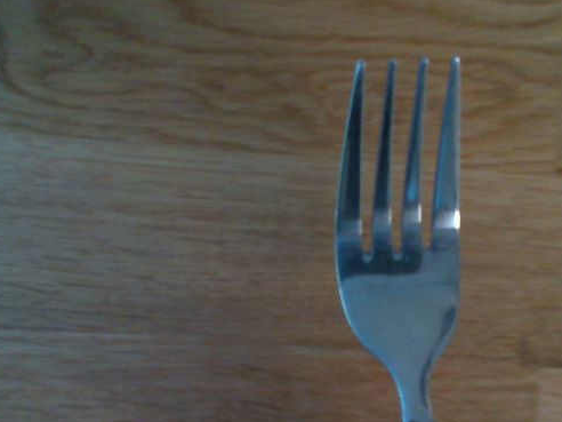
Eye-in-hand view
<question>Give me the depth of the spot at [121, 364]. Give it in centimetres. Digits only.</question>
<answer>18.0</answer>
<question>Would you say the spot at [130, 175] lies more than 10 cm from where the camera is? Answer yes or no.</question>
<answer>yes</answer>
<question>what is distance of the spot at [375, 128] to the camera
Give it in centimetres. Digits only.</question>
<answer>19.0</answer>
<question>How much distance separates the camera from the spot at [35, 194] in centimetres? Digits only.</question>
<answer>18.5</answer>
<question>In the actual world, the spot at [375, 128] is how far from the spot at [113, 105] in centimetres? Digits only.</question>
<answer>7.1</answer>
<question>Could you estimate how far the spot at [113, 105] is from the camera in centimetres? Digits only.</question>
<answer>18.8</answer>
